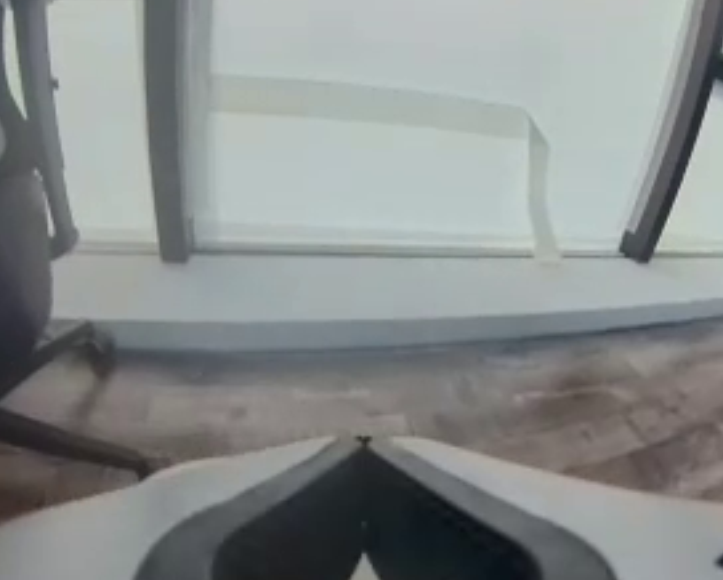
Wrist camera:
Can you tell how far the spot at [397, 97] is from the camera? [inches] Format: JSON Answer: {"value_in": 40.3}
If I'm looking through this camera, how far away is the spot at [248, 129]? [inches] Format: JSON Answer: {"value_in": 39.5}
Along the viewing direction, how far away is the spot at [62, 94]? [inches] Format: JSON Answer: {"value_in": 32.9}
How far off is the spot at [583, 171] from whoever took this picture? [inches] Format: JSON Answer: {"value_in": 50.1}
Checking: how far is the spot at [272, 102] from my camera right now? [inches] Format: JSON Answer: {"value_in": 38.3}
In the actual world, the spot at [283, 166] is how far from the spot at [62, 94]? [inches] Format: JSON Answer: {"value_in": 25.4}
